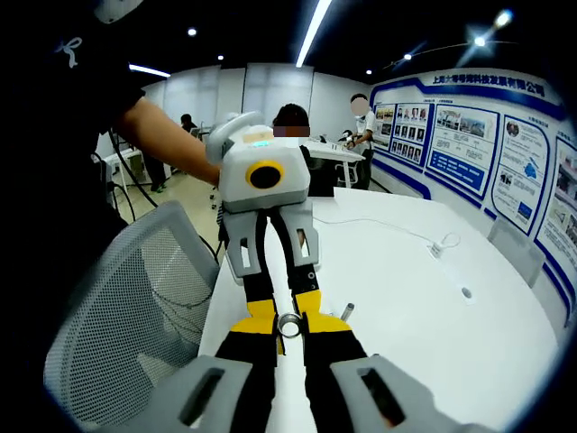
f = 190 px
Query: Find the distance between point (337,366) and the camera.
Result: 5.0 cm.
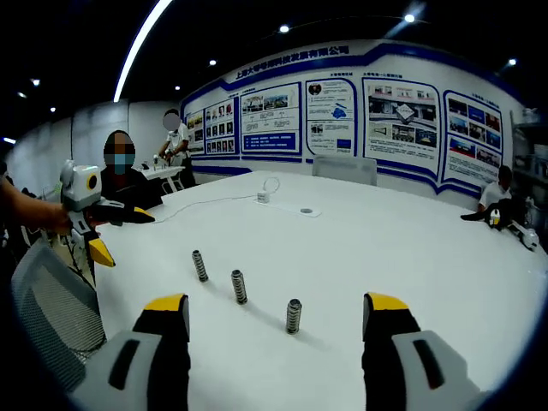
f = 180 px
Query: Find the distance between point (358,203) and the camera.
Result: 64.5 cm.
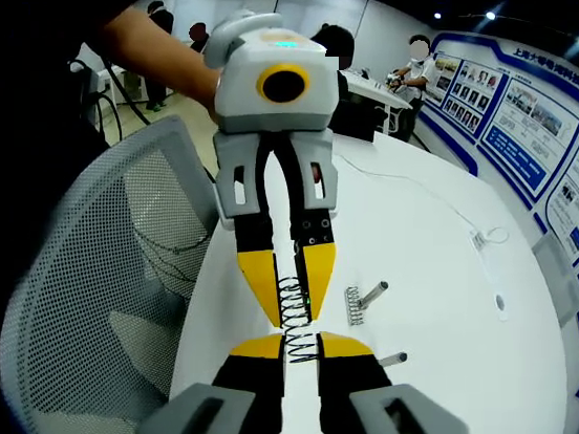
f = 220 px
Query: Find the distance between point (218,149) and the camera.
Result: 13.8 cm.
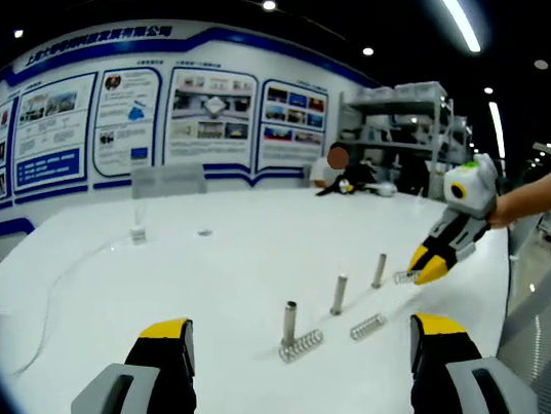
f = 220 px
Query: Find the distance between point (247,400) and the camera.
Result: 13.4 cm.
